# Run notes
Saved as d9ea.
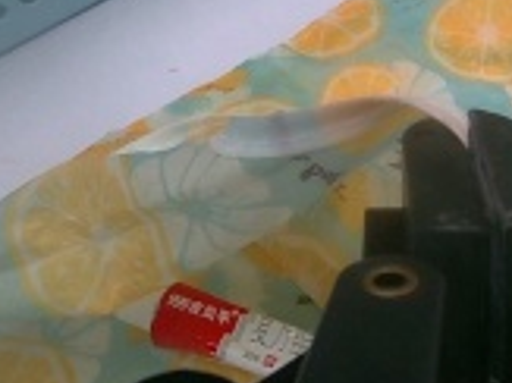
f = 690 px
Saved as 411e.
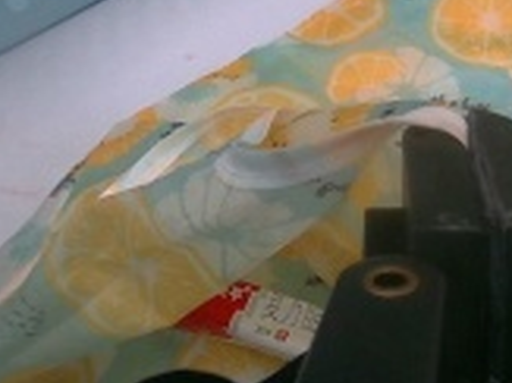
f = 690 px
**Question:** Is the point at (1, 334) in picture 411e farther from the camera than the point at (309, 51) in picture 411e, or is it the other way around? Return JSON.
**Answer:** {"answer": "point at (309, 51) in picture 411e"}

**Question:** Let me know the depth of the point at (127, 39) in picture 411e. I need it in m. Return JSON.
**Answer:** {"answer_m": 0.34}

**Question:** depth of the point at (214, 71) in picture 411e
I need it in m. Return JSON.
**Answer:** {"answer_m": 0.31}

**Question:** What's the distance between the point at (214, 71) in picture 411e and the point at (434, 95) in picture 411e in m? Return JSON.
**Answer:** {"answer_m": 0.10}

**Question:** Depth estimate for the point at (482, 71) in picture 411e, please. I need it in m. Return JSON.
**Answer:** {"answer_m": 0.26}

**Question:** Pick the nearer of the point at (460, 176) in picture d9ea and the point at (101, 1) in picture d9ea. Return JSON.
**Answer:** {"answer": "point at (460, 176) in picture d9ea"}

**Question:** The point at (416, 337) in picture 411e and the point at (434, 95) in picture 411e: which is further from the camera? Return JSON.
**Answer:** {"answer": "point at (434, 95) in picture 411e"}

